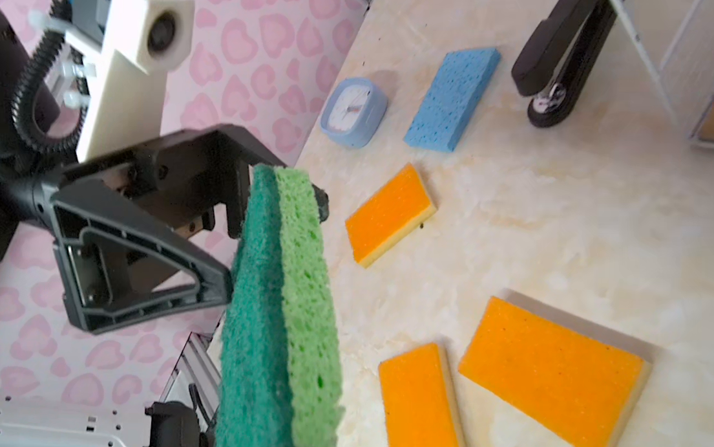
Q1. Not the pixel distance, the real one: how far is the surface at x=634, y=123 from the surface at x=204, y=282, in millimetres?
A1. about 385 millimetres

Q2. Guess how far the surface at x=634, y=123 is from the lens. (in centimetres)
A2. about 40.4 centimetres

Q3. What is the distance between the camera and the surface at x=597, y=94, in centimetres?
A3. about 43.8 centimetres

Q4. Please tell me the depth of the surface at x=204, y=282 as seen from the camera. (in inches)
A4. about 6.4 inches

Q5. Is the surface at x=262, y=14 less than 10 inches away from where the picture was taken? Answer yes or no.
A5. no

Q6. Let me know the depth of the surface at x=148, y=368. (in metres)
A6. about 0.787 metres

